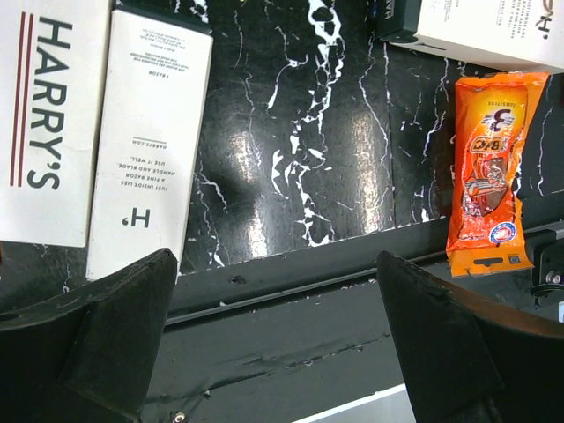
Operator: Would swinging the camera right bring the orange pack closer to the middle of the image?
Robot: Yes
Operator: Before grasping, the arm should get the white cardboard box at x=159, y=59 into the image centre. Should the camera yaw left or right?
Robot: Left
